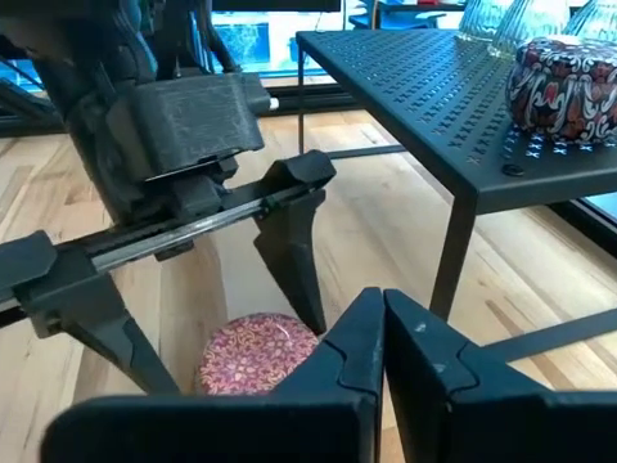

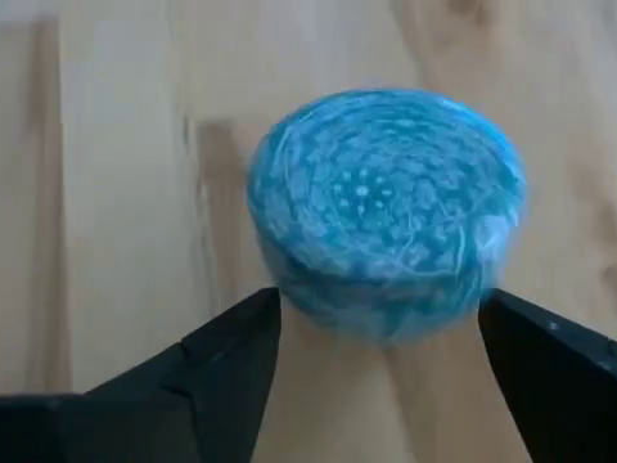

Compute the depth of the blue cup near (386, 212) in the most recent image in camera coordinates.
8.4 centimetres
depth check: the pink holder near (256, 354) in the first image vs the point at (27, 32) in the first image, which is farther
the pink holder near (256, 354) in the first image
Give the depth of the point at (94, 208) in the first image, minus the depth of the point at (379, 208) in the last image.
32.0 centimetres
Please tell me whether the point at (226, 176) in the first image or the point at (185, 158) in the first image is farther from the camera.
the point at (226, 176) in the first image
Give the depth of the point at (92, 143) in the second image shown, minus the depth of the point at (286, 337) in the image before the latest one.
-8.4 centimetres
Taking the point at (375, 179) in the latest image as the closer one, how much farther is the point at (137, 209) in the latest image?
4.4 centimetres
